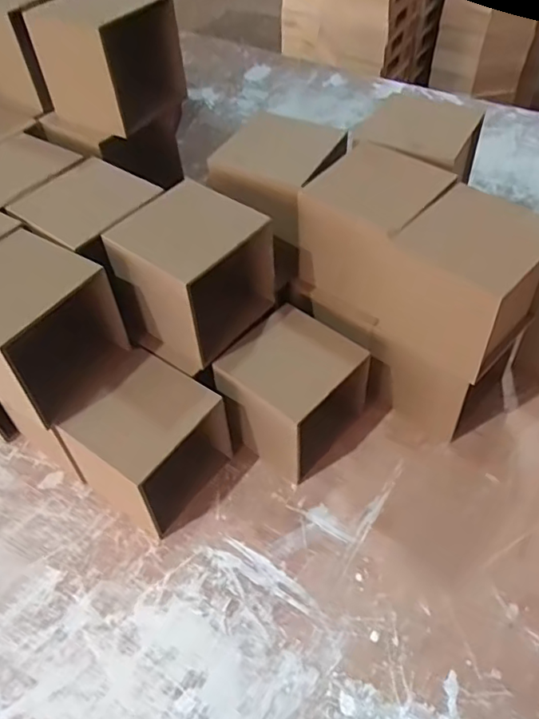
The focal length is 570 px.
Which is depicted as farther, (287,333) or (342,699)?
(287,333)

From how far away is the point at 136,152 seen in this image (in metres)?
0.632

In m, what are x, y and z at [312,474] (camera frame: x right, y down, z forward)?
(0.044, 0.118, 0.590)

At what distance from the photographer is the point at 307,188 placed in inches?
20.95

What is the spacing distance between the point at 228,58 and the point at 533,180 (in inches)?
27.91

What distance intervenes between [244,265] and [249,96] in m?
0.736

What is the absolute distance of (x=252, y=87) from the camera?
112.9 cm

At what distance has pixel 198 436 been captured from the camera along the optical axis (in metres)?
0.517

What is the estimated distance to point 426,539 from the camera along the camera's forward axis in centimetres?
54.3

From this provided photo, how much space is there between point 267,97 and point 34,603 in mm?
962

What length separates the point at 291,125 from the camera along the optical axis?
578mm

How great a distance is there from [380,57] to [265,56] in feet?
1.405

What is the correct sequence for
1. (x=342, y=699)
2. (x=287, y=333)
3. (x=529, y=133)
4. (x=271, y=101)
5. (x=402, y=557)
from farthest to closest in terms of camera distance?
(x=271, y=101) > (x=529, y=133) > (x=287, y=333) > (x=402, y=557) > (x=342, y=699)

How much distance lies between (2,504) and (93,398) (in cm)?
17.0

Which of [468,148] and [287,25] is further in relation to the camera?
[287,25]

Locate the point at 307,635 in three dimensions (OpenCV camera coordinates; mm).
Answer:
(33, 236, 493)

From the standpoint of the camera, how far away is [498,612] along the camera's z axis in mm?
495

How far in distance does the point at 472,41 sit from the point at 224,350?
1.593 meters

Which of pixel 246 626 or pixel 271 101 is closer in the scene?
pixel 246 626

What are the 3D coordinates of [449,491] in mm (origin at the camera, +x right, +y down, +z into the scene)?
(179, 131, 570)

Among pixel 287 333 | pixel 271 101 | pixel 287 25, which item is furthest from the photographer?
pixel 287 25

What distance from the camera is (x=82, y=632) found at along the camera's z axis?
1.649ft

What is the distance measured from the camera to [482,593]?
1.660 feet
